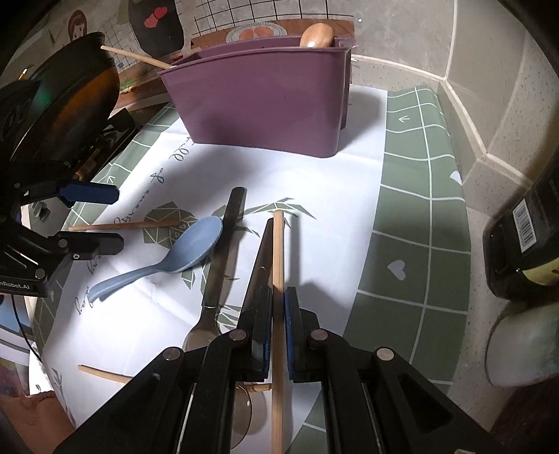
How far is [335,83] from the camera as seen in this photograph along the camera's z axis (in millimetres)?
124

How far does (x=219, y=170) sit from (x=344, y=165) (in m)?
0.121

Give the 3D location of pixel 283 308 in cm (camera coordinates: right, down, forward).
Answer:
(0.3, 4.0, 11.5)

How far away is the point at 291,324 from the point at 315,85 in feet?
0.509

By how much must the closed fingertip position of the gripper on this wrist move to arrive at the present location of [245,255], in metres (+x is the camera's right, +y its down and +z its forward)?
(-0.026, -0.023, 0.025)

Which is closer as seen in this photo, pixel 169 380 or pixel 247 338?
pixel 169 380

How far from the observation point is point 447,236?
5.05 inches

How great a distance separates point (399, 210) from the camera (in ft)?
0.498

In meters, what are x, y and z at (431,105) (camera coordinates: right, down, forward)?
(0.191, -0.166, 0.181)

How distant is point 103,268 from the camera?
0.544 feet

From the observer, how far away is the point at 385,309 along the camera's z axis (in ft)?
0.390

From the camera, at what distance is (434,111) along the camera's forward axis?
0.175 m

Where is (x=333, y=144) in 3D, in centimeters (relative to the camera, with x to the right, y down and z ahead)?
(4.9, -8.3, 17.7)

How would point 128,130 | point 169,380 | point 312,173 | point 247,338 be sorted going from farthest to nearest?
point 128,130 → point 312,173 → point 247,338 → point 169,380

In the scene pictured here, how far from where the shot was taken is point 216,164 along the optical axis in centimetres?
20.8

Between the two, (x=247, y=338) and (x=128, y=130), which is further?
(x=128, y=130)

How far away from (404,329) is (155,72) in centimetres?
65.7

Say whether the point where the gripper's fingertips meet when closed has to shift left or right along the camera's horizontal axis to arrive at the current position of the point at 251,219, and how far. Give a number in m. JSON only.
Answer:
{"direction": "left", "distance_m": 0.023}

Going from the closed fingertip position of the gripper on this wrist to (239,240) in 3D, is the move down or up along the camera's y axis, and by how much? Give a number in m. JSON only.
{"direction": "up", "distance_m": 0.034}

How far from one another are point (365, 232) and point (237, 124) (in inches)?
6.08

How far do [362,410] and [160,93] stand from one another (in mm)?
642

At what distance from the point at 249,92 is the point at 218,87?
0.031m

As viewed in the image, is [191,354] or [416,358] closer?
[191,354]

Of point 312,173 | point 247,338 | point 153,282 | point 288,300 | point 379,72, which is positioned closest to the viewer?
point 247,338

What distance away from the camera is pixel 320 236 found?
0.153 m

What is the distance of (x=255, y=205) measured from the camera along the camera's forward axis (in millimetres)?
175

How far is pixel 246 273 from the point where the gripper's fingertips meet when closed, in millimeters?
32
